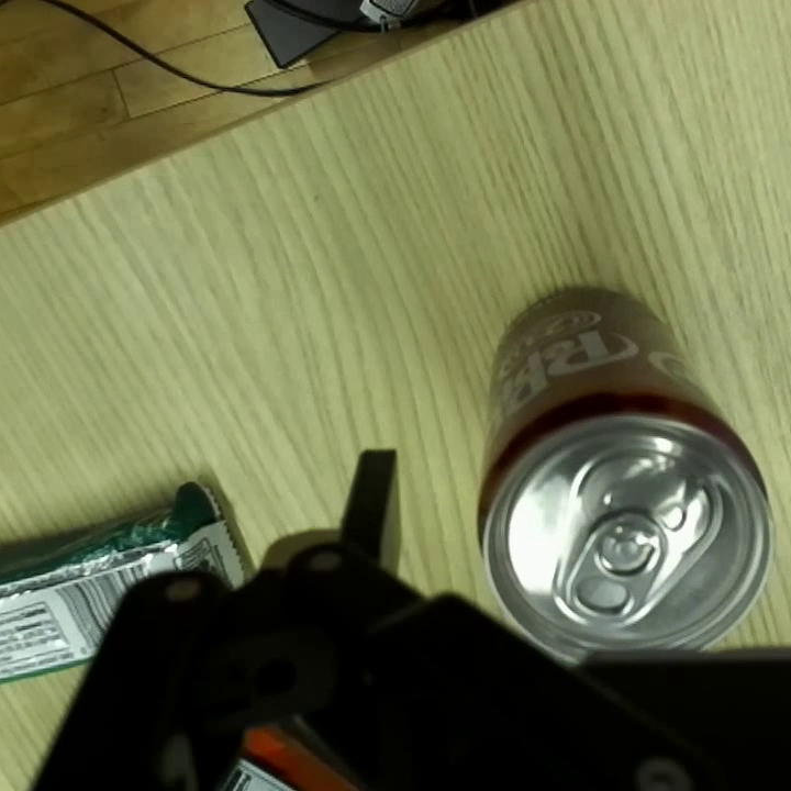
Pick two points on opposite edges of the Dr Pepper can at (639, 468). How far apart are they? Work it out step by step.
True size ~ 5.0 cm
Endpoints: (482, 484), (750, 457)
Apparent size = sqrt((750 - 482)**2 + (484 - 457)**2) = 269 px
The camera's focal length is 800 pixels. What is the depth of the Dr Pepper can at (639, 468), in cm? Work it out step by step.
Depth = focal length * true size / apparent size = 800 * 5.0 / 269 = 14.9 cm
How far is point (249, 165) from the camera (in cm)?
23.4
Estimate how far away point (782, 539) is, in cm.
26.2
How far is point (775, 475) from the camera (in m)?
0.255
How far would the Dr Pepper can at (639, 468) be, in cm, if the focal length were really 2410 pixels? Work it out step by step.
Depth = focal length * true size / apparent size = 2410 * 5.0 / 269 = 44.8 cm
